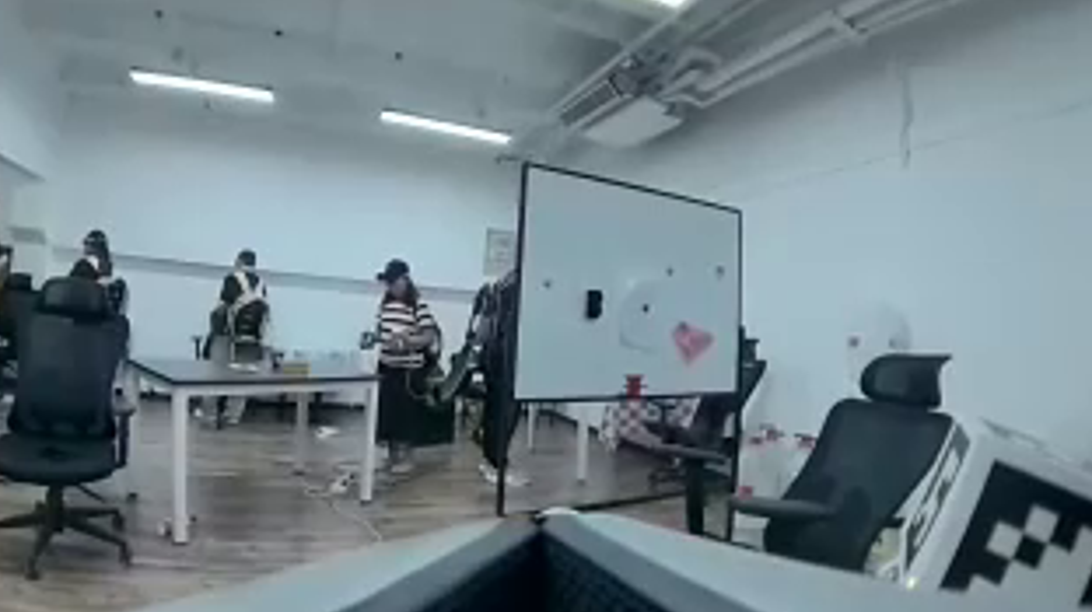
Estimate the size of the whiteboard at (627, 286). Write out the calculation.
True size ~ 83.7 cm
Endpoints: (621, 392), (634, 186)
Size in pixels = sqrt((634 - 621)**2 + (392 - 186)**2) = 206 px
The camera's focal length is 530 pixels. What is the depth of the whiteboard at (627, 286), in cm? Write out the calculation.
Distance = focal length * true size / size in pixels = 530 * 83.7 / 206 = 215.3 cm
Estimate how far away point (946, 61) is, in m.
2.323
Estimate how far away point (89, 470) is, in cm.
151.6
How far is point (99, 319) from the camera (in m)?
1.932
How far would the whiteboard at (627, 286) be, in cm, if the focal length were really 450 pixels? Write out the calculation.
Distance = focal length * true size / size in pixels = 450 * 83.7 / 206 = 182.8 cm
